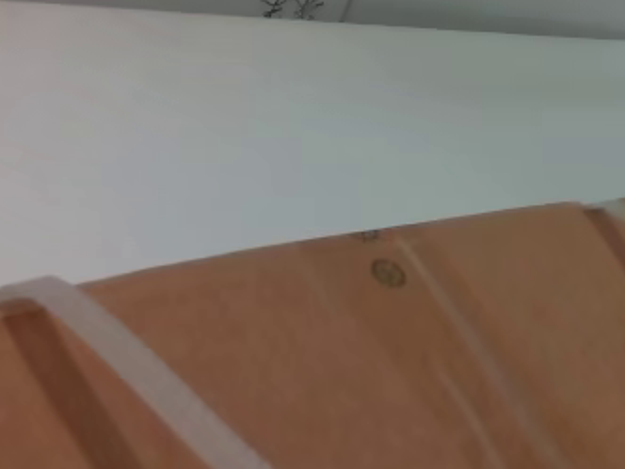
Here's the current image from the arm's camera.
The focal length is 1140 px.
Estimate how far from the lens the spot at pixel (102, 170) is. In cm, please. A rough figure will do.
That's 37 centimeters.
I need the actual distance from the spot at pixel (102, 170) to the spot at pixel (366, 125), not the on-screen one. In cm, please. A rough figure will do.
It's about 12 centimeters.
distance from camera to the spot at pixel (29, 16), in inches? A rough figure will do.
About 17 inches from the camera.
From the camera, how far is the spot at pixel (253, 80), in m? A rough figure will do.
It's 0.45 meters away.
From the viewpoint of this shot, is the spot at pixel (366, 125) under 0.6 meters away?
yep
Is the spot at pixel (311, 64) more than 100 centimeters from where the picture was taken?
nope
